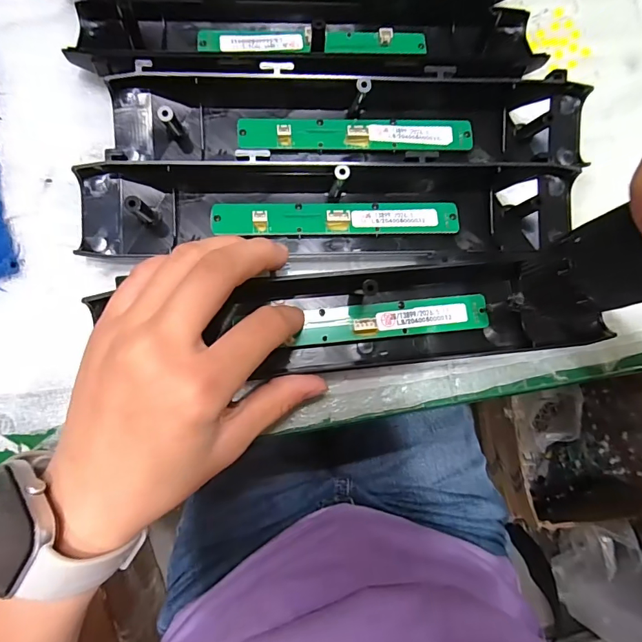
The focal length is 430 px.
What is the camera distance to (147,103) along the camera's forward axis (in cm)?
24.4

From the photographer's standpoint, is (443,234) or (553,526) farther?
(553,526)

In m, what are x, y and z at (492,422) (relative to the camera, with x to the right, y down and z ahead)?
(0.361, 0.213, 0.916)

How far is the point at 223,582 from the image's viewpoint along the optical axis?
355 millimetres

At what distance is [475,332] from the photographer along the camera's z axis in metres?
0.243

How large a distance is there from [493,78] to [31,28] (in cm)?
27.5

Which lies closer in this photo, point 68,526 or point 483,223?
point 68,526

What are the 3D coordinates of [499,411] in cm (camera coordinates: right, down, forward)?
(35.7, 18.1, 87.0)

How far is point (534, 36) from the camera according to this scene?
0.940ft

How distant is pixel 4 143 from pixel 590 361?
0.360 m

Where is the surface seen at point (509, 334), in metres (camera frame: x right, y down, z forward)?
(0.105, 0.007, 0.242)

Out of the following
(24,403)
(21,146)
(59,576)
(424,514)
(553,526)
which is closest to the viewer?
(59,576)

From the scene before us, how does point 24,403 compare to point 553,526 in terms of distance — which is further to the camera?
point 553,526

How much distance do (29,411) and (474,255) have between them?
0.837 ft

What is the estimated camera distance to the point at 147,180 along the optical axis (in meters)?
0.239

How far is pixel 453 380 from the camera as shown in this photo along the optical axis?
24.9 cm

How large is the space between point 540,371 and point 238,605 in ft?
0.880

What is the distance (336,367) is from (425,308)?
0.059 metres

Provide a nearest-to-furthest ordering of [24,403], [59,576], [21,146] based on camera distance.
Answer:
[59,576] < [24,403] < [21,146]

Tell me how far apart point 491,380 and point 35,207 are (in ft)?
0.907

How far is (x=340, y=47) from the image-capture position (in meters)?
0.268

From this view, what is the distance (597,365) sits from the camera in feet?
0.843

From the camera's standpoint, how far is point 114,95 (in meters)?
0.241
